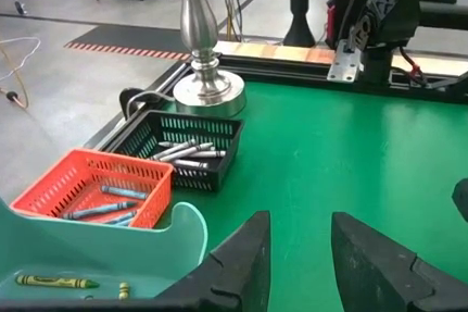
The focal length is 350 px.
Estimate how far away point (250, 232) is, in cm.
8.8
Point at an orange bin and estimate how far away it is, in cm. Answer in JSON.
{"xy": [65, 192], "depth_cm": 44.9}
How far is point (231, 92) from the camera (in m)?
0.606
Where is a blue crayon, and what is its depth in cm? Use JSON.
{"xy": [113, 207], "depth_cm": 44.3}
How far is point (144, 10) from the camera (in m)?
3.559
